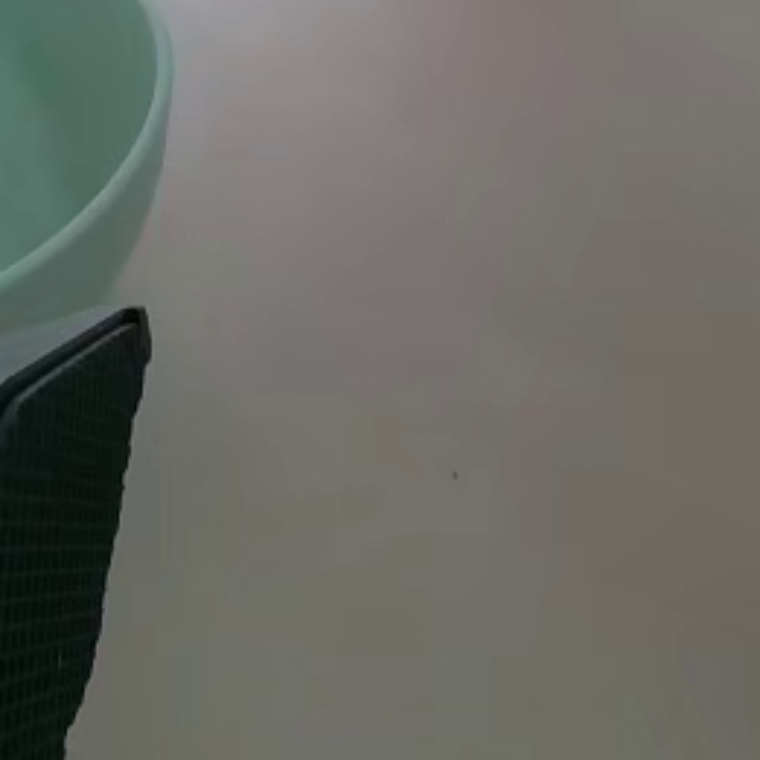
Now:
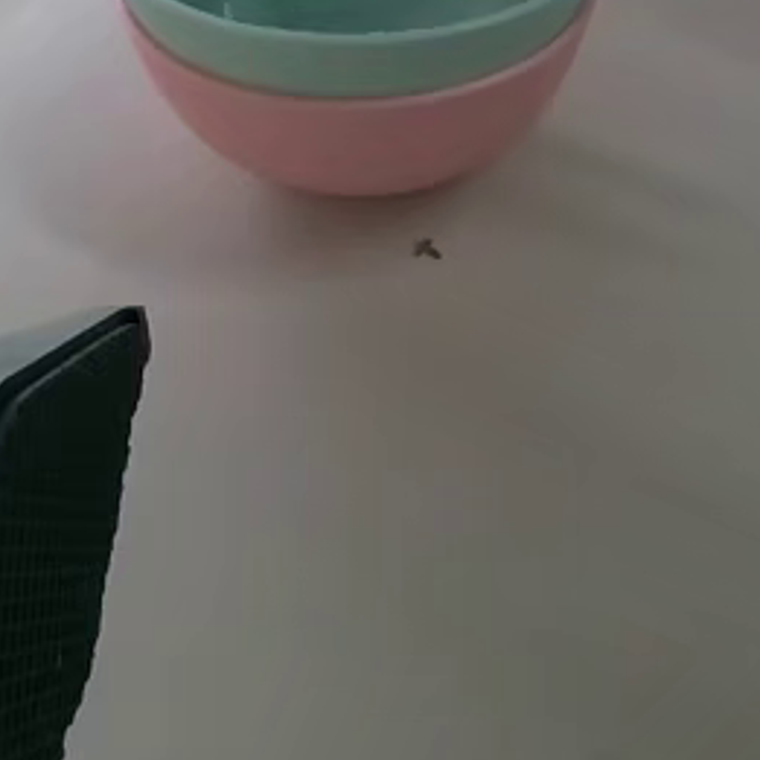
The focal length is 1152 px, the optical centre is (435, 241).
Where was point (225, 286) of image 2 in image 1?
[609, 33]
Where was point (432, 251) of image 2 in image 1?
out of view
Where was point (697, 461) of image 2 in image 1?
out of view
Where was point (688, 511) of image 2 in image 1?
out of view
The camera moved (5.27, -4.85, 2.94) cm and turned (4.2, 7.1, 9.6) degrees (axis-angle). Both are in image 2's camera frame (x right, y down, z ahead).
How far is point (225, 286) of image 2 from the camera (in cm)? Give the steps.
Same point in image 1: (609, 33)
Lens distortion: small
With the camera's turn undone = (609, 33) rotated by (-4.2, -7.1, -9.6) degrees = (435, 107)
Parallax in x = 435 - 225 = 210 px
Pixels from centre = 435 - 435 = 0 px
Depth = (focal length × move right - pixels from centre × move ahead) / parallax = (1152 × 5.27 - 0 × 2.94) / 210 = (6071.04 - 0) / 210 = 6071.04 / 210 = 28.9 cm
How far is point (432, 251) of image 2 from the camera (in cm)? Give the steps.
Same point in image 1: out of view, so can't triangulate
Depth by eye ≈ 29.7 cm
